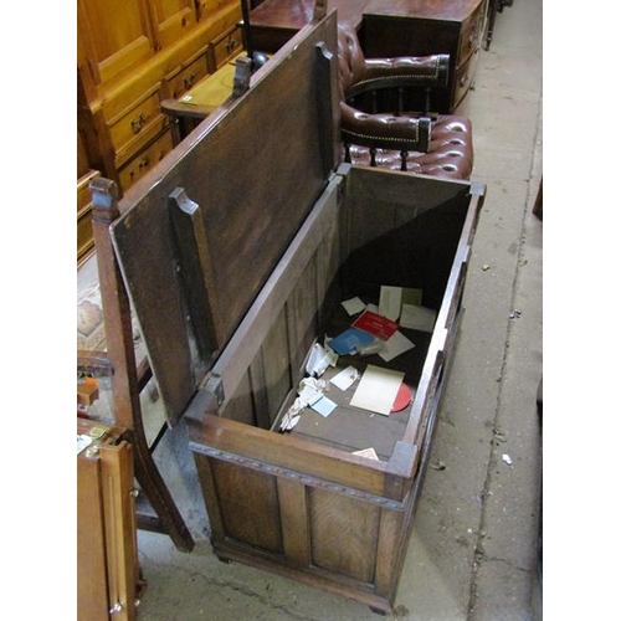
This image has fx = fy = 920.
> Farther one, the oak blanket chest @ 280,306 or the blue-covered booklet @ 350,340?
The blue-covered booklet.
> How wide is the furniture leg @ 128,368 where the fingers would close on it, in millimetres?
About 51 mm.
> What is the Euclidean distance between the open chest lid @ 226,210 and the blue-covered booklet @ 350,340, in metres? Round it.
About 0.92 m.
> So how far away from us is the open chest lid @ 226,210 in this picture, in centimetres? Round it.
About 216 cm.
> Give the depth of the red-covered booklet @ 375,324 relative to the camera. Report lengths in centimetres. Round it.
About 303 cm.
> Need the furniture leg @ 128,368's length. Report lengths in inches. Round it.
About 32 in.
